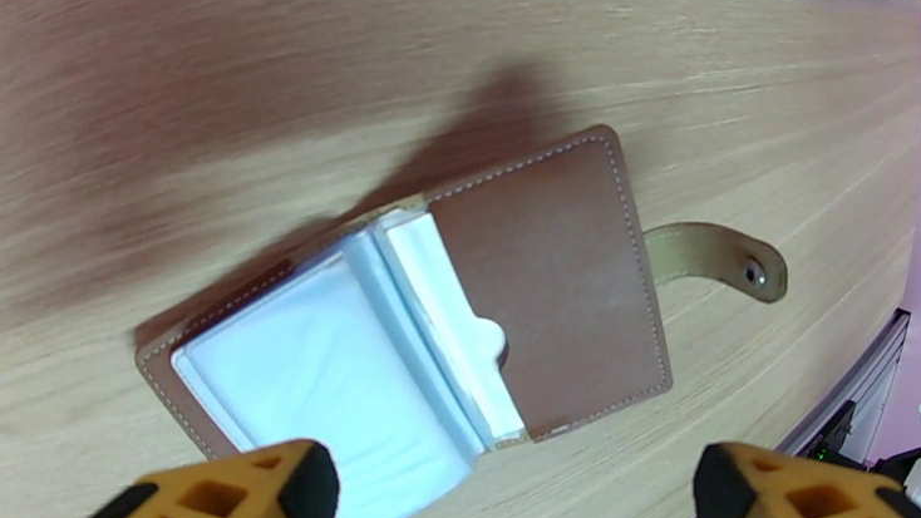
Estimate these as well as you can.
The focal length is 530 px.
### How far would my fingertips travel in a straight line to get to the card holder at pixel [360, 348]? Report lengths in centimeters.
Roughly 7.0 cm.

